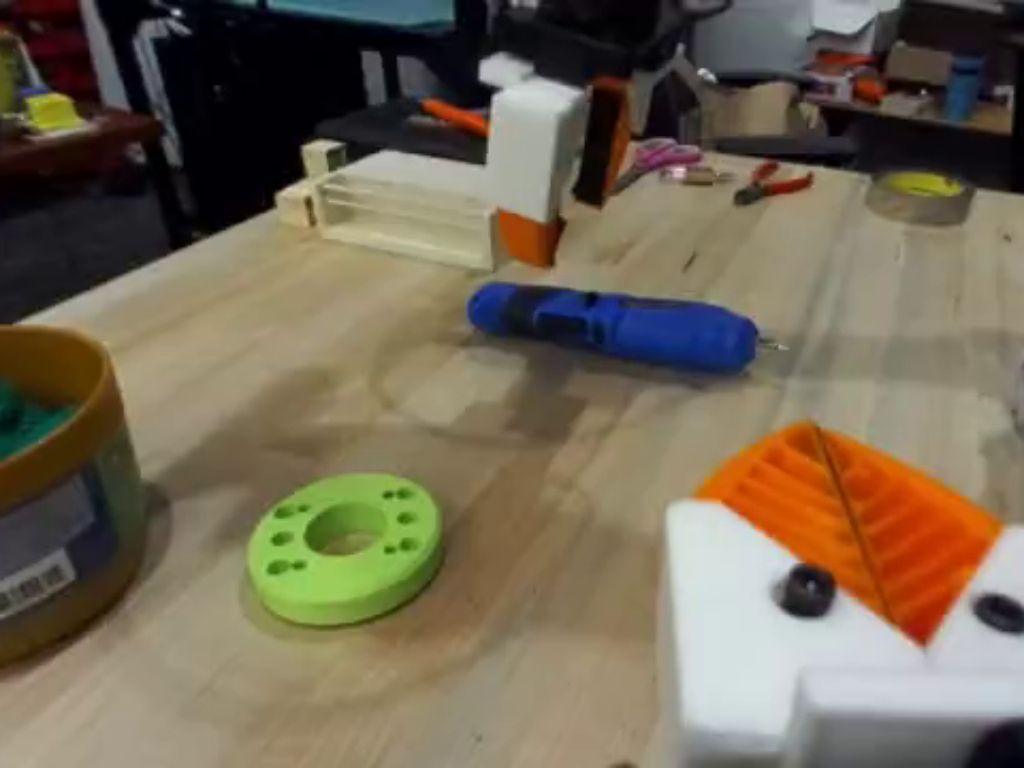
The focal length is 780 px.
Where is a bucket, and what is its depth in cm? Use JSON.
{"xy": [50, 532], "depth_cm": 30.7}
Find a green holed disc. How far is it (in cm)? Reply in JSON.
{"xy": [344, 547], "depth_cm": 38.5}
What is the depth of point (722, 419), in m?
0.493
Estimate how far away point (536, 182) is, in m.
0.361
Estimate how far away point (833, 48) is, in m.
2.059
